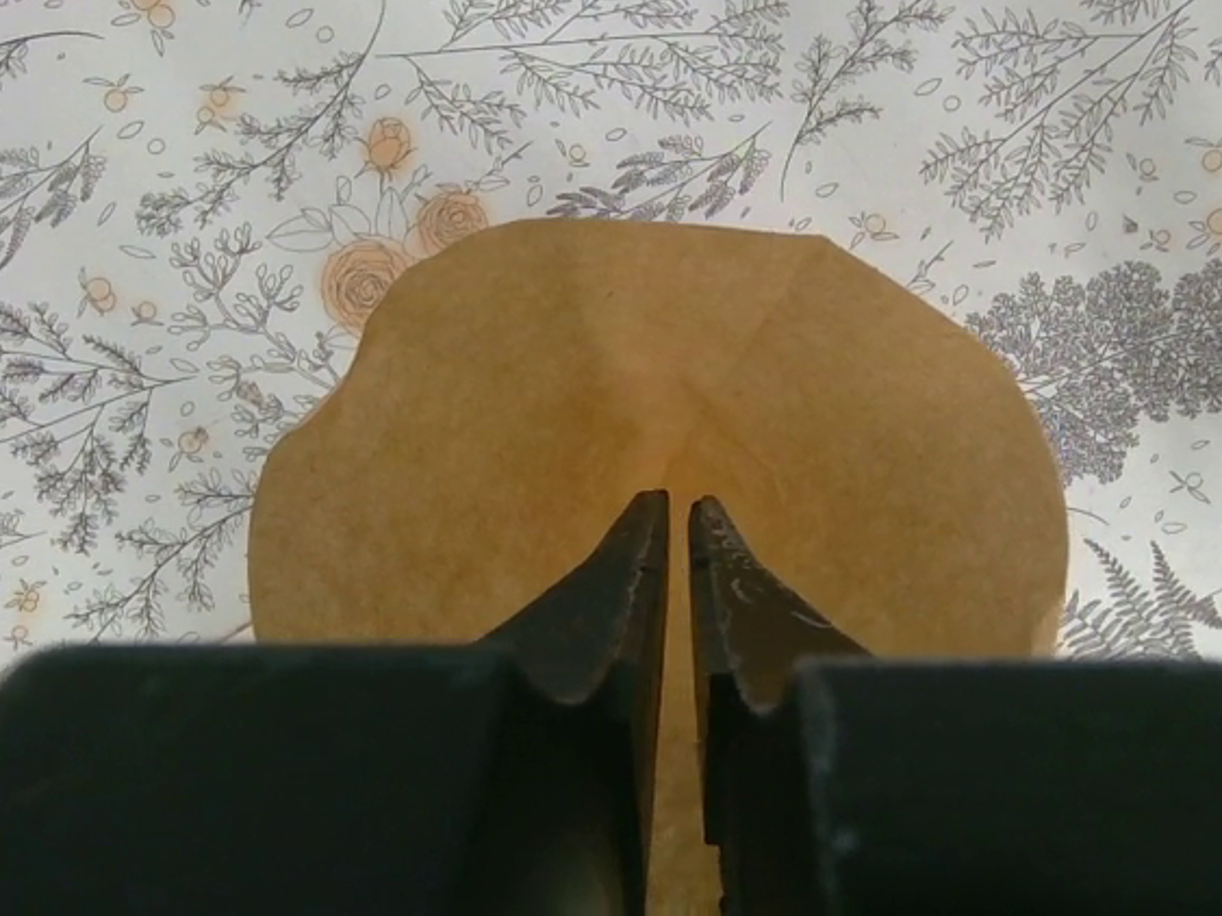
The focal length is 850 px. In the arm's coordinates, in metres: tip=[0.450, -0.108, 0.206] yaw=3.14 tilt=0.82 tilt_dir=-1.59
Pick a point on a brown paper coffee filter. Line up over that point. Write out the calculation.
Brown paper coffee filter: pixel (550, 372)
Going straight down, the gripper lands at: (673, 427)
Gap right in the image: about -0.018 m
Gap up in the image: about 0.025 m
Image right, in the arm's axes = (cos(yaw), sin(yaw)) = (cos(3.14), sin(3.14)) = (-1.000, 0.002)
Image up, in the arm's axes = (-sin(yaw), cos(yaw)) = (-0.002, -1.000)
Move = gap right * image right + gap up * image up = -0.018 * (-1.000, 0.002) + 0.025 * (-0.002, -1.000) = (0.018, -0.025) m
Goal = tip + move = (0.450, -0.108) + (0.018, -0.025) = (0.468, -0.133) m
Distance to move = sqrt(0.018^2 + (-0.025)^2) = 0.031 m
Lined up already (within 0.02 m)? 0.031 >= 0.02, so no
